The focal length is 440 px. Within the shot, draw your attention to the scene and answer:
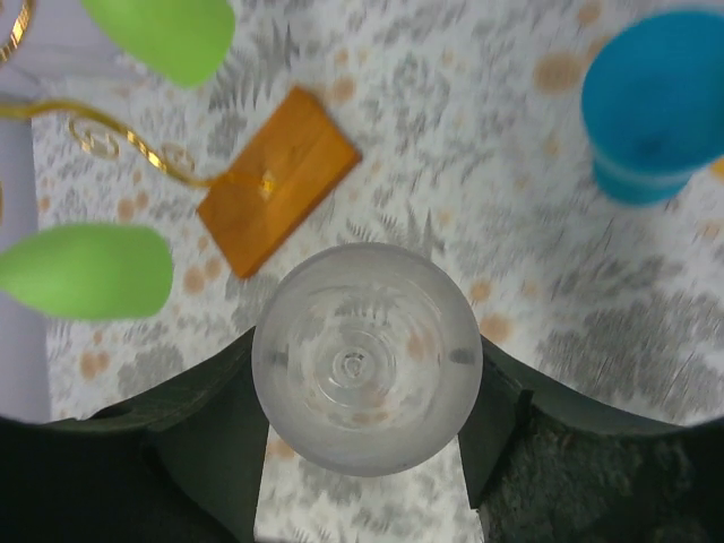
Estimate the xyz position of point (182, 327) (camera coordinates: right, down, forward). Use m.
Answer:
(-0.256, 0.071, 0.616)

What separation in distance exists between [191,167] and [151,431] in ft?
2.00

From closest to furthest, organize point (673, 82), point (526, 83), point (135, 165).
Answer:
point (673, 82) → point (526, 83) → point (135, 165)

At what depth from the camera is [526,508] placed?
0.08 meters

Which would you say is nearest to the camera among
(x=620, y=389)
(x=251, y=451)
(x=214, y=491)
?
(x=214, y=491)

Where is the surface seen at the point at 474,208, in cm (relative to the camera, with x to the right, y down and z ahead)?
(10.6, -6.6, 43.3)

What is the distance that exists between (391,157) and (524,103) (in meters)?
0.14

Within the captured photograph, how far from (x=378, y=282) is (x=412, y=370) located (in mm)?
24

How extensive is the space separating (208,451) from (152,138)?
0.67 m

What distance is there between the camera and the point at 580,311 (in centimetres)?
39.1

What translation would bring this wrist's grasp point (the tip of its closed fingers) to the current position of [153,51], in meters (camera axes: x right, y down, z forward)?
(-0.158, -0.186, 0.177)

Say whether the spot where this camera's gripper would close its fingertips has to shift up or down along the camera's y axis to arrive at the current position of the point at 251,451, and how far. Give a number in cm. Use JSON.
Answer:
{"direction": "down", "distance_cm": 2.8}

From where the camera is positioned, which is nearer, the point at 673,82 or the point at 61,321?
the point at 673,82

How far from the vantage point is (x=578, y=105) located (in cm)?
39.1

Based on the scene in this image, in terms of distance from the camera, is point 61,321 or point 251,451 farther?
point 61,321

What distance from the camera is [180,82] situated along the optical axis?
0.36 metres

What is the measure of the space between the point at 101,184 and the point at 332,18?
45.6 cm

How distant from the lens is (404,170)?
46.6 centimetres

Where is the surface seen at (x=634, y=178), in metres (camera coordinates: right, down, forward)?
(0.147, -0.054, 0.241)

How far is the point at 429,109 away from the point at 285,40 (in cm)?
21.7

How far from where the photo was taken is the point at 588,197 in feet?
1.27

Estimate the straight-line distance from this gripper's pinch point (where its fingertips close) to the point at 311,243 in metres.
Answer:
0.38

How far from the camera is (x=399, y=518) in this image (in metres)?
0.47

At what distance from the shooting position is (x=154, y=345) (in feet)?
2.11

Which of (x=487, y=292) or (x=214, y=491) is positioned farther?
(x=487, y=292)

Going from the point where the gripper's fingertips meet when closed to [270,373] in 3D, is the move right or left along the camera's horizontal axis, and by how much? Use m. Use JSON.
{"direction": "left", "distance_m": 0.023}

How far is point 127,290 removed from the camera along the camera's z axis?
0.34 m
